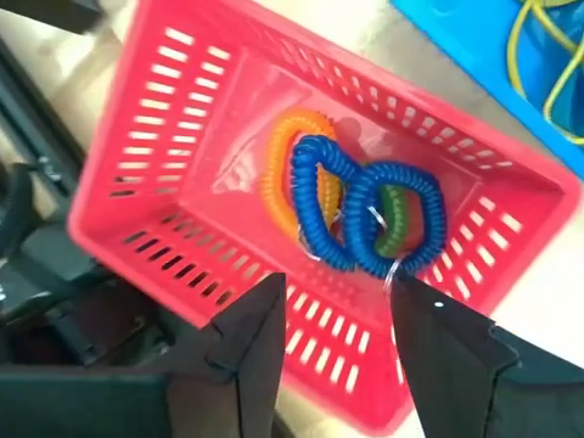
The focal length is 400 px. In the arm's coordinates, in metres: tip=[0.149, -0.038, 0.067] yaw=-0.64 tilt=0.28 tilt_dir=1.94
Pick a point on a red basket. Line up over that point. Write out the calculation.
Red basket: pixel (213, 181)
Going straight down, the gripper lands at: (358, 244)
Error right in the image: about -0.078 m
Error up in the image: about 0.021 m
Image right, in the arm's axes = (cos(yaw), sin(yaw)) = (cos(-0.64), sin(-0.64)) = (0.802, -0.597)
Image up, in the arm's axes = (-sin(yaw), cos(yaw)) = (0.597, 0.802)
Move = error right * image right + error up * image up = -0.078 * (0.802, -0.597) + 0.021 * (0.597, 0.802) = (-0.050, 0.063) m
New position = tip + move = (0.149, -0.038) + (-0.050, 0.063) = (0.099, 0.025) m
Length of the move = sqrt((-0.050)^2 + 0.063^2) = 0.080 m
Lined up before the move (within 0.02 m)? 0.080 >= 0.02, so no
